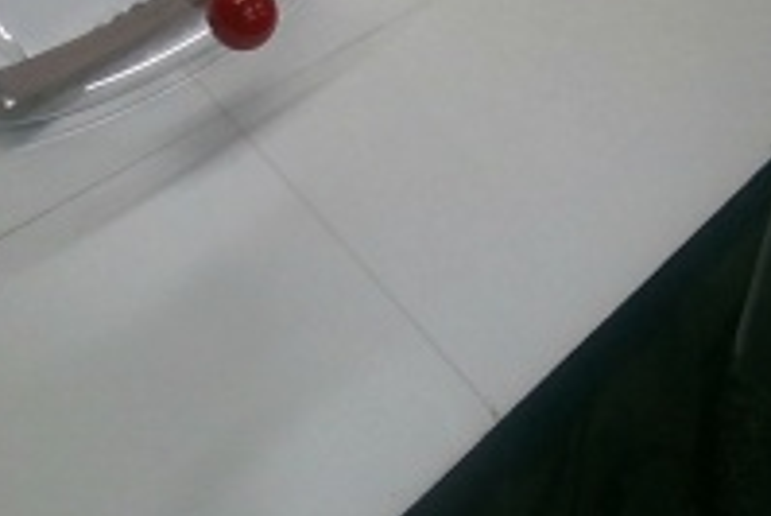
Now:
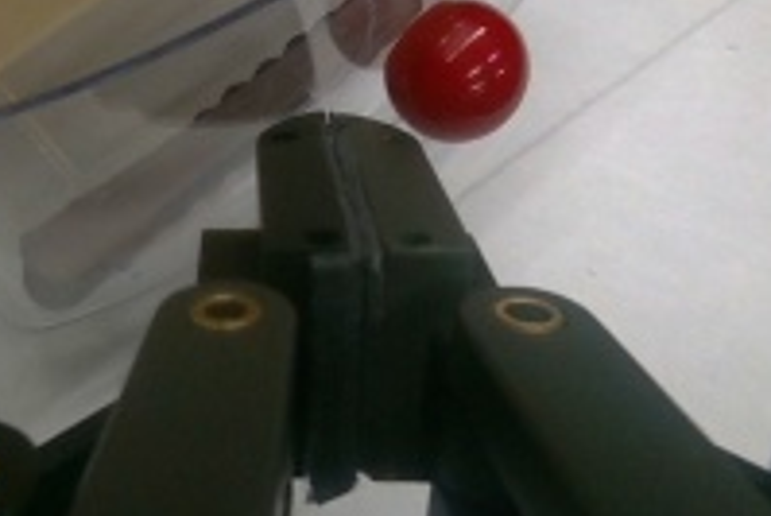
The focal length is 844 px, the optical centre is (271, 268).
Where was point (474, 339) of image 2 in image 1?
on the gripper
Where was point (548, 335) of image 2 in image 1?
on the gripper
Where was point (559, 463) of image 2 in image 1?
on the gripper
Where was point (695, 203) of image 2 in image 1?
out of view
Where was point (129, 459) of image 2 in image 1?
on the gripper
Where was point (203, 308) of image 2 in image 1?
on the gripper
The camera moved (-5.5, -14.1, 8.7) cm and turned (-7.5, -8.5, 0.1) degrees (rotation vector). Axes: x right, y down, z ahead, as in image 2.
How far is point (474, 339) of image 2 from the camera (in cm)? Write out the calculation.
Same point in image 1: it moves with the camera, so can't triangulate
Estimated depth ≈ 7.8 cm
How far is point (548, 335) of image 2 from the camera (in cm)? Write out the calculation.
Same point in image 1: it moves with the camera, so can't triangulate
Estimated depth ≈ 7.8 cm
